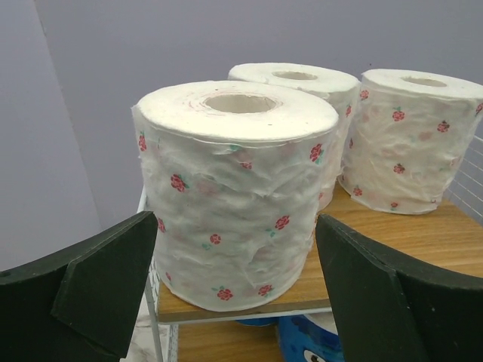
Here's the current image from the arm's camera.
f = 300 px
Determine the axial distance between the fingertips and the white roll near x=234, y=162. In m, please.
0.010 meters

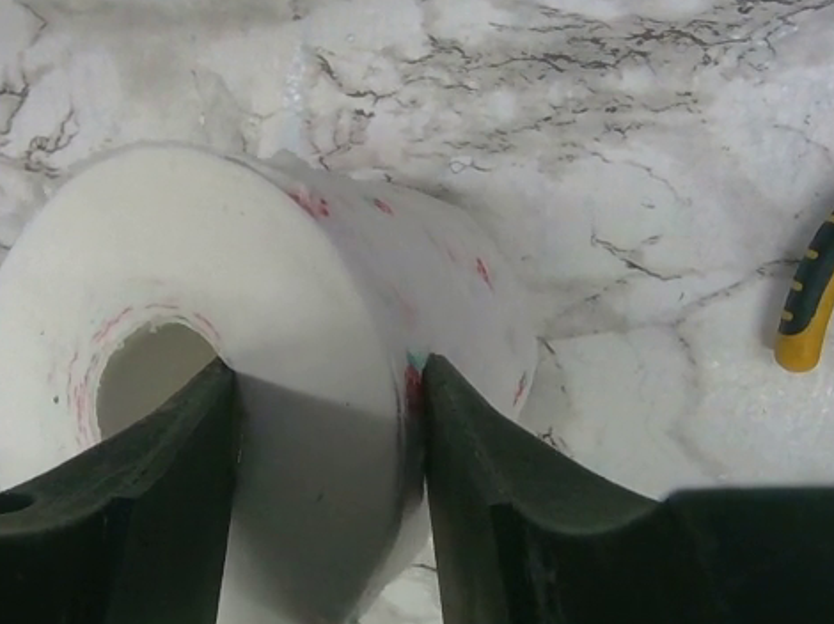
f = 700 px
Determine the axial distance between the fingertips and the white roll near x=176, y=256.
(A) 0.011 meters
(B) 0.025 meters
A

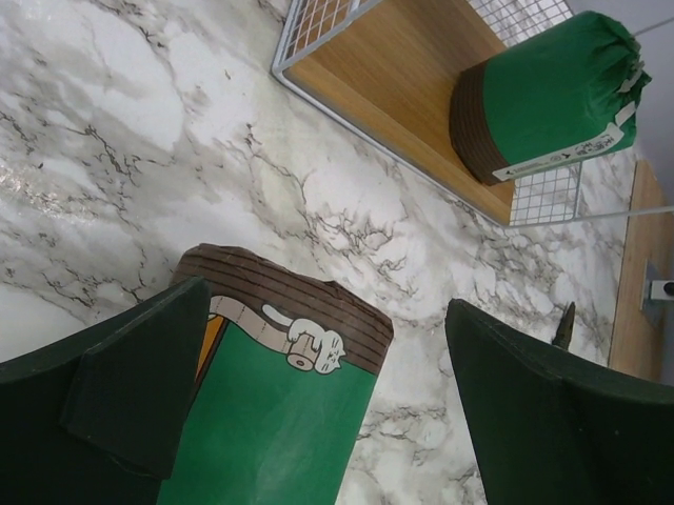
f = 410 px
Determine the axial distance between the fingertips and the green roll near x=553, y=102.
(A) 0.369 meters
(B) 0.121 meters
(C) 0.211 meters
C

